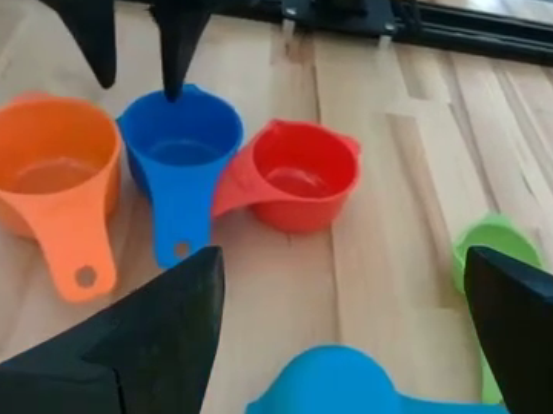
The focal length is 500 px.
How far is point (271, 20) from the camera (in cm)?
54.1
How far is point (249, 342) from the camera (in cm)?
29.4
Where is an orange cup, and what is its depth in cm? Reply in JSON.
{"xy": [40, 152], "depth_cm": 34.2}
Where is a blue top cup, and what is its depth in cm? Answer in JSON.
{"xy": [183, 132], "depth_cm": 37.9}
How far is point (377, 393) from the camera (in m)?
0.25
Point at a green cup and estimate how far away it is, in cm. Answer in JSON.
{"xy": [495, 232], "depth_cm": 35.0}
